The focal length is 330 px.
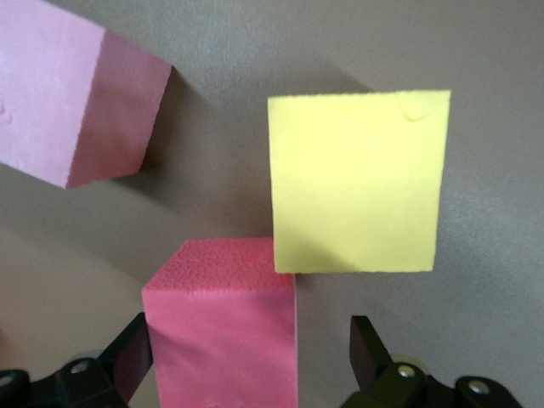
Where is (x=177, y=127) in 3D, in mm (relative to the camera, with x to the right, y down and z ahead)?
(-52, -43, 174)

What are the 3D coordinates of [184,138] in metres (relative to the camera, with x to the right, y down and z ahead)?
(-0.048, -0.037, 0.175)

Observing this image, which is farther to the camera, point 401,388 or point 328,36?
point 328,36

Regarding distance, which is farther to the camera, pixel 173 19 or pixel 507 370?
pixel 507 370

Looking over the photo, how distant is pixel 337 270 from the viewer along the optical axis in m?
0.123

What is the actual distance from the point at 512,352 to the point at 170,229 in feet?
0.697

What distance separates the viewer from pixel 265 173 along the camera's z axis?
17.7 cm

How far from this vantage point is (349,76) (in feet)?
0.535

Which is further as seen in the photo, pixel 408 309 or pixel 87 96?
pixel 408 309

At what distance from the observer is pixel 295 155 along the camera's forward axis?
4.47 inches

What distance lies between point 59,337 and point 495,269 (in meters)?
0.267

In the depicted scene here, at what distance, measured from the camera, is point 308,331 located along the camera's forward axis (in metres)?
0.198

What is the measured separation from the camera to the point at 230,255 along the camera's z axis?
0.537 feet

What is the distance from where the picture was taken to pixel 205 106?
17.1cm

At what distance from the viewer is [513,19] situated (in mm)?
153

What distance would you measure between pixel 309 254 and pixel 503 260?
12.8 centimetres

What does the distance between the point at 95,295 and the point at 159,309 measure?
0.304 feet

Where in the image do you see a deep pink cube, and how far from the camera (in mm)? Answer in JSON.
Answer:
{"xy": [225, 332], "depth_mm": 134}
